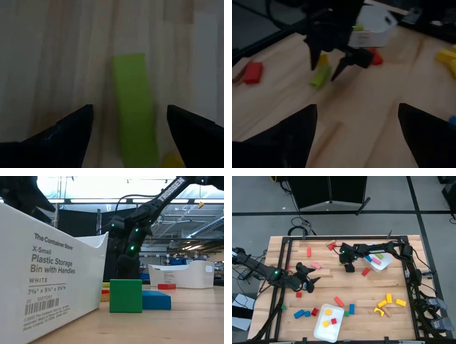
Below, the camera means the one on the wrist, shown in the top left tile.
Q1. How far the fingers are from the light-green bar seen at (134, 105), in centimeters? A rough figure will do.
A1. Estimated at 1 centimeter.

